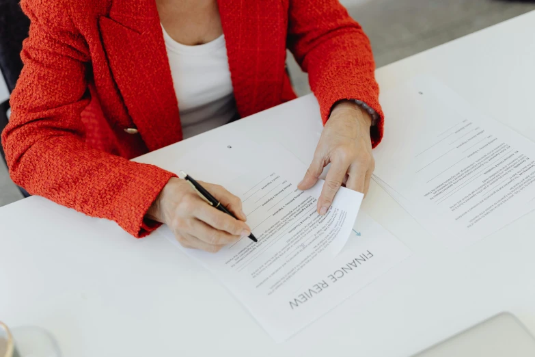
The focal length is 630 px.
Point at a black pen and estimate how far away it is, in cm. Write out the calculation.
Location: (210, 198)
Endpoints: (180, 172), (257, 241)
Apparent size = √((257 − 180)² + (241 − 172)²) = 103 px
Physical size ≈ 12.4 cm
Distance = focal length × physical size / apparent size = 630 × 12.4 / 103 = 75.8 cm
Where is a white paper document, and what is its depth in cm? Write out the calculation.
Location: (283, 235)
Endpoints: (203, 147), (343, 299)
Apparent size = √((343 − 203)² + (299 − 147)²) = 207 px
Physical size ≈ 25.0 cm
Distance = focal length × physical size / apparent size = 630 × 25.0 / 207 = 76.1 cm
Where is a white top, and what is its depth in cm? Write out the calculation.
Location: (201, 85)
Endpoints: (162, 26), (211, 128)
Apparent size = √((211 − 162)² + (128 − 26)²) = 113 px
Physical size ≈ 18.3 cm
Distance = focal length × physical size / apparent size = 630 × 18.3 / 113 = 102.0 cm
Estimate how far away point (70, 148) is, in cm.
82.9
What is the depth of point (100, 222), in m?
0.805
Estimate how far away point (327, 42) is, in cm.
99.8
